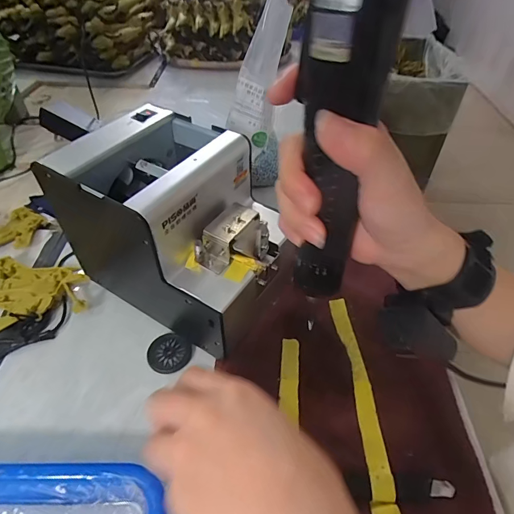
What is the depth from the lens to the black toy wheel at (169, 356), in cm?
33.1
